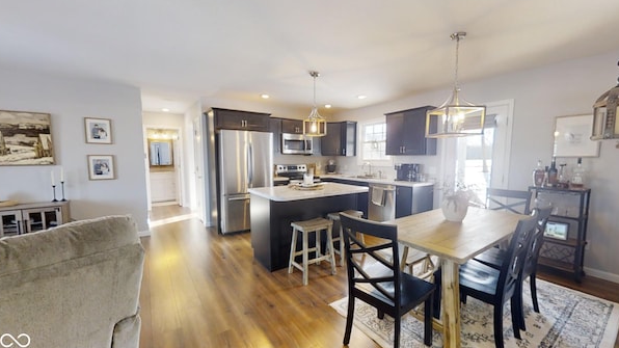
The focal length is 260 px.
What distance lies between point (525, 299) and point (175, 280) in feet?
11.6

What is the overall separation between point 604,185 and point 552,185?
46 cm

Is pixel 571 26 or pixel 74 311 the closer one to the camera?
pixel 74 311

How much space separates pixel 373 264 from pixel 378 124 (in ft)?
10.4

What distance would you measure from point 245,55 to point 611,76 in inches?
150

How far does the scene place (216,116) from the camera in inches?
177

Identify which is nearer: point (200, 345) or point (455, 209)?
point (200, 345)

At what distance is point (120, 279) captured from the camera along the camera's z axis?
45.0 inches

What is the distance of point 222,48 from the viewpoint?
2.63m

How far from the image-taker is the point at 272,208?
2.95 meters

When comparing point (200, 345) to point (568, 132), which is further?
point (568, 132)

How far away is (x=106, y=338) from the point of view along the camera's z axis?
113 centimetres

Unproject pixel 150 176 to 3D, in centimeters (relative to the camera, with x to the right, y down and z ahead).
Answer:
(-430, 6, 718)

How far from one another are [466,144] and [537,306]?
7.93ft

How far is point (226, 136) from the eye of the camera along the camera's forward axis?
4345 millimetres

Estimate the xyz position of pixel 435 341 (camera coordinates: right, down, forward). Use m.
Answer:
(0.92, 1.22, 1.85)

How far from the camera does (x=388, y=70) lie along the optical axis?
127 inches

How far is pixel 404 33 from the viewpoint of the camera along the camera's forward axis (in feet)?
7.43

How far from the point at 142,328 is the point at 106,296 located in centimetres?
128

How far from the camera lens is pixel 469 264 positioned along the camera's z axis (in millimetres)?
2068

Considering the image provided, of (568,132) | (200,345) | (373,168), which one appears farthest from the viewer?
(373,168)

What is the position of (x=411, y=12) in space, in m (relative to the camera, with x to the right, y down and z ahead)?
(0.77, -1.20, 1.94)

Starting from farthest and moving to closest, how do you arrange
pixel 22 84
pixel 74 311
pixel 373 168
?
1. pixel 373 168
2. pixel 22 84
3. pixel 74 311
